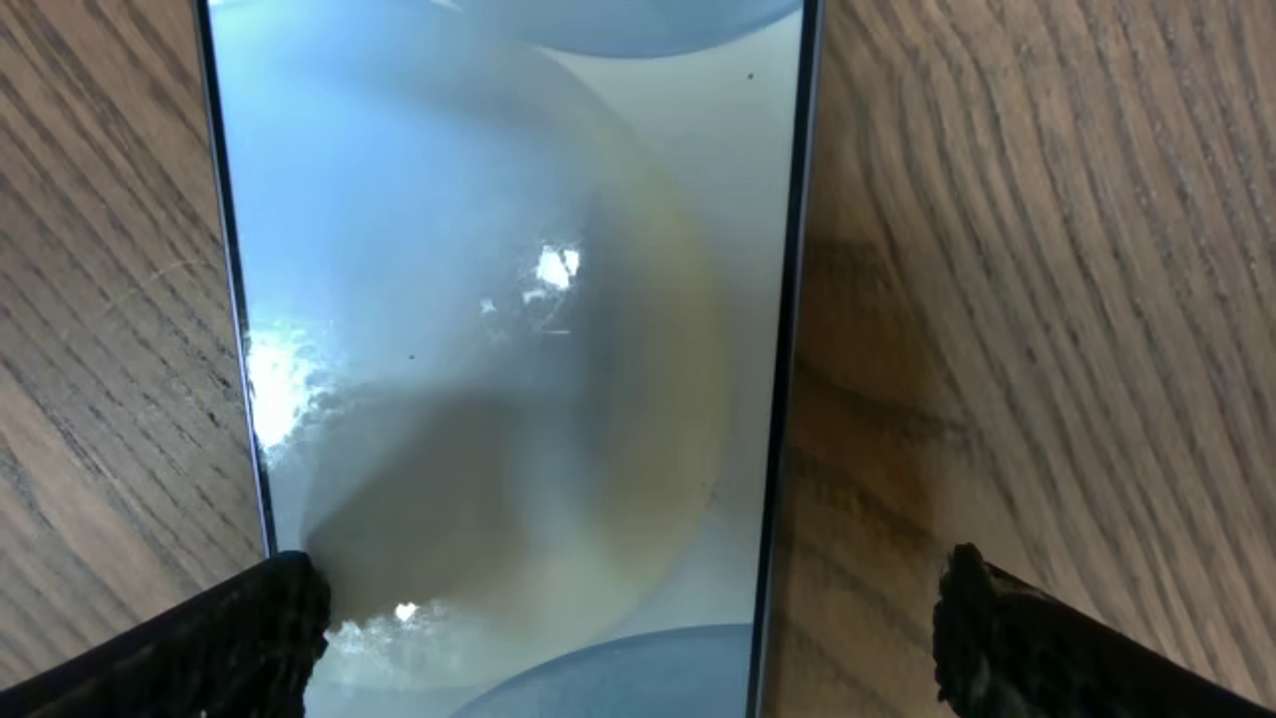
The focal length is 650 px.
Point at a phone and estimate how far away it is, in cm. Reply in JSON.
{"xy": [511, 166], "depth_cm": 9.0}
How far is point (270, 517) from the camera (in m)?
0.10
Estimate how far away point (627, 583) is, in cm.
10.7
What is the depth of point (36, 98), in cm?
8.9
